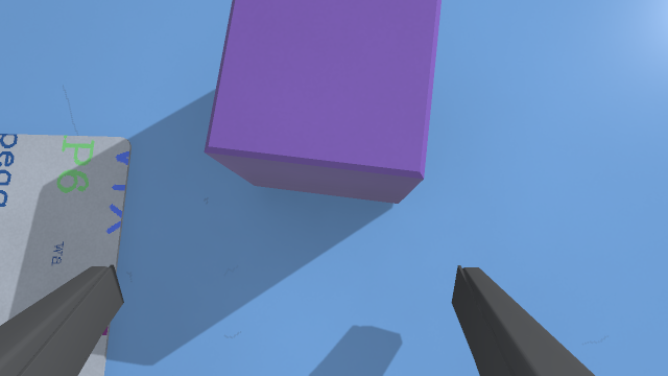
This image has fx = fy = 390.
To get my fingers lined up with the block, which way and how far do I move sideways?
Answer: 1.0 cm to the right.
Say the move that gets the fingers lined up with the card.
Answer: 6.6 cm to the left, then 0.5 cm up.
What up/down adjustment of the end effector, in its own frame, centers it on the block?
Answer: 4.4 cm up.
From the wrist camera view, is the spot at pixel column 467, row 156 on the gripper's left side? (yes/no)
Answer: No.
